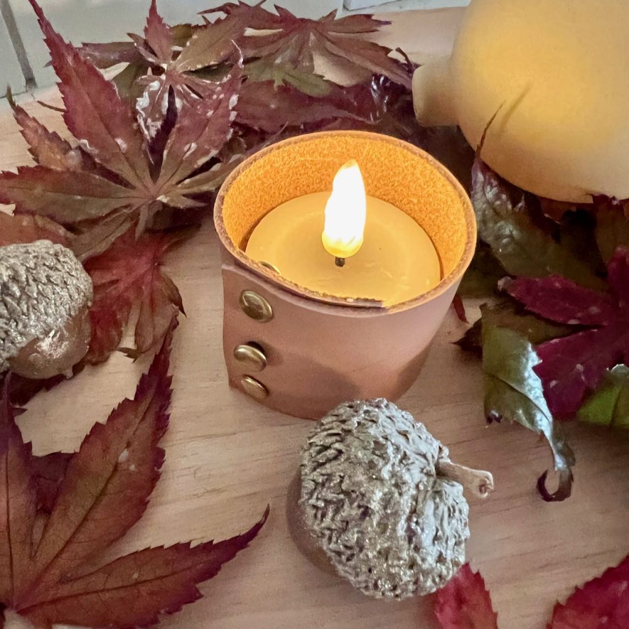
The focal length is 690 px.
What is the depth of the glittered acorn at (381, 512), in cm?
10.8
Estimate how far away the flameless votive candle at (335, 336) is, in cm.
13.3
